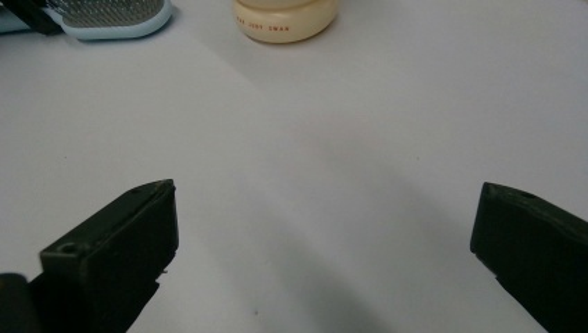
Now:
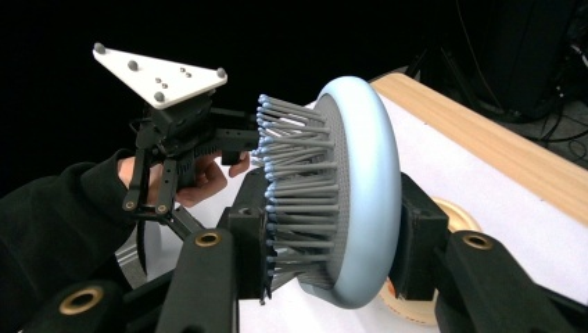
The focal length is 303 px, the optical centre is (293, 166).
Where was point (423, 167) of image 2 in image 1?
out of view
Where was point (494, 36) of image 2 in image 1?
out of view
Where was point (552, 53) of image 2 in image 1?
out of view
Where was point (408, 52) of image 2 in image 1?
out of view
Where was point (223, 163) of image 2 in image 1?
out of view
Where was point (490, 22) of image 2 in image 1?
out of view
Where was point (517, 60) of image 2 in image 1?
out of view
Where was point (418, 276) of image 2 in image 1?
on the gripper
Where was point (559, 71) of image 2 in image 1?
out of view
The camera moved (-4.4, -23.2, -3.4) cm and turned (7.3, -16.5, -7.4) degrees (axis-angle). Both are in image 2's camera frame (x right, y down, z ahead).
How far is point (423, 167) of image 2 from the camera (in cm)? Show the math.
Same point in image 1: out of view, so can't triangulate
Estimated depth ≈ 45.0 cm
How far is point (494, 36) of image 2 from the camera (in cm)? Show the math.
Same point in image 1: out of view, so can't triangulate
Estimated depth ≈ 122.1 cm
